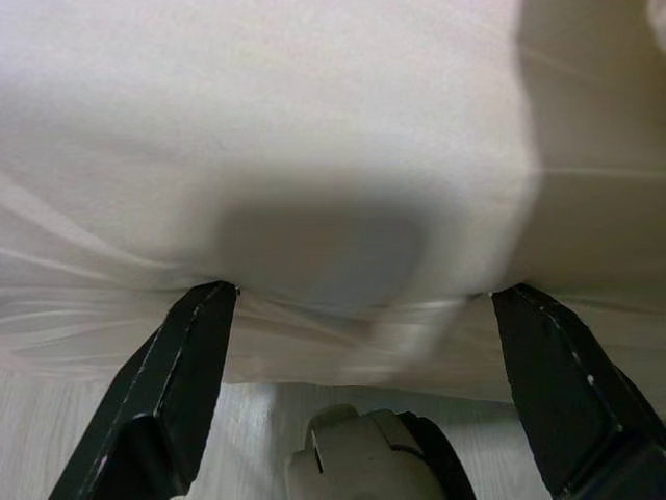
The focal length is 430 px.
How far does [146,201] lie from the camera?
7.6 centimetres

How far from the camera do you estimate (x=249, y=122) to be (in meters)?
0.066

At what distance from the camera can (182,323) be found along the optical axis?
0.254ft

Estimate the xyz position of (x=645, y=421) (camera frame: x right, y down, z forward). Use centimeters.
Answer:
(4.8, 2.8, 6.6)

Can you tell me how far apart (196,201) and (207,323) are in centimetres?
2.4

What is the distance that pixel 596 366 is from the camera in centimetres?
7.5

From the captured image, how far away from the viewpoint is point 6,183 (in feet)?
0.247

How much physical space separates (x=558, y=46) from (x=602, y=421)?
0.061 meters

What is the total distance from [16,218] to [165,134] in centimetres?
4.1

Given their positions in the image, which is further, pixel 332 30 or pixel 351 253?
pixel 351 253

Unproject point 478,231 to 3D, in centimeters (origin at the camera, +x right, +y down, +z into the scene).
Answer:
(2.7, -0.3, 8.0)

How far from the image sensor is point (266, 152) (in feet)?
0.223

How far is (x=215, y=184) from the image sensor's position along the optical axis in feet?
0.238

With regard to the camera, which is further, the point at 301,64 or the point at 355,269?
the point at 355,269

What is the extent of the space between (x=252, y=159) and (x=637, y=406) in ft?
0.243

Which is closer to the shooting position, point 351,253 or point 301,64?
point 301,64

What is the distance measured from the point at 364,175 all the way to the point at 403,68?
0.018 meters

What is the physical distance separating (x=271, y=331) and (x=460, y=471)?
4.89 inches

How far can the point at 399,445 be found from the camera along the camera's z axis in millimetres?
200

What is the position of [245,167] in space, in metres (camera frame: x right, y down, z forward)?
(-0.015, -0.013, 0.070)

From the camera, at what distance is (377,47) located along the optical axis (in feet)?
0.220
